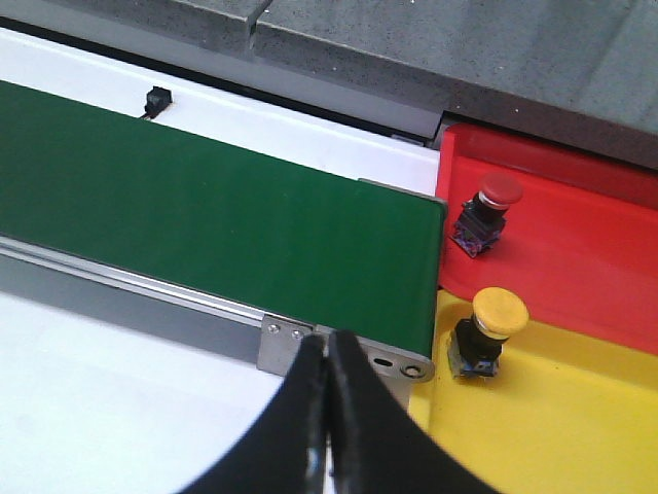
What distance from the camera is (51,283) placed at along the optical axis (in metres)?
0.396

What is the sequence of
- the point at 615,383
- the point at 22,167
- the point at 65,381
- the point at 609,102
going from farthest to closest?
the point at 609,102 > the point at 615,383 > the point at 22,167 > the point at 65,381

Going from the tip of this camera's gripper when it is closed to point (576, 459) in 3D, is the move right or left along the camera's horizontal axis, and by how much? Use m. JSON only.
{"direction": "right", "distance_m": 0.173}

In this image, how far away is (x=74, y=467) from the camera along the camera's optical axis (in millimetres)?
307

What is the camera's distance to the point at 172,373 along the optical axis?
0.358m

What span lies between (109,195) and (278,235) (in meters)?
0.125

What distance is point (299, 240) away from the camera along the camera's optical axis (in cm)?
36.8

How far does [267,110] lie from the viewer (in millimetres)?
593

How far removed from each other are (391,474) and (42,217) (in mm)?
346

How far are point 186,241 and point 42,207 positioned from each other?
101 mm

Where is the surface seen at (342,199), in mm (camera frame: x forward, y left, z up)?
(405, -14, 29)

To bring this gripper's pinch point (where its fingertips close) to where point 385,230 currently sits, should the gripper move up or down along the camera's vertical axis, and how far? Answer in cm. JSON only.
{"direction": "up", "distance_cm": 3.6}

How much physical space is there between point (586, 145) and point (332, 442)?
1.748 ft

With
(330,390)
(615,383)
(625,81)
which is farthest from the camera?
(625,81)

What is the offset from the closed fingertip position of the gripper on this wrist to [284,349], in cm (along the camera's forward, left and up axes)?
(22.6, 3.1, -4.5)

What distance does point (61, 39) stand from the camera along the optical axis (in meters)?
0.620

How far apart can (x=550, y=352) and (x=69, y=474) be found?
352 millimetres

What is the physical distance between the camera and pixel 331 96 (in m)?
0.583

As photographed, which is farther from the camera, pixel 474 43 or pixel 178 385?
pixel 474 43

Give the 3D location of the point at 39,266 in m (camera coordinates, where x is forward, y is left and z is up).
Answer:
(0.343, 0.192, -0.021)

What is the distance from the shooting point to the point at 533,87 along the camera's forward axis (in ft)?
1.736

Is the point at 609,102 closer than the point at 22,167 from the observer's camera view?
No

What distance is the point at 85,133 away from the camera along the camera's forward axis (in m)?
0.408

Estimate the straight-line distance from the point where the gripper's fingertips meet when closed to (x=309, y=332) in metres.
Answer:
0.210

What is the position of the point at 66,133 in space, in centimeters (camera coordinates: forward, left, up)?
(40.4, 20.6, 8.1)

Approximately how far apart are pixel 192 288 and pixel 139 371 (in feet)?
0.264

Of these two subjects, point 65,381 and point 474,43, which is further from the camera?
point 474,43
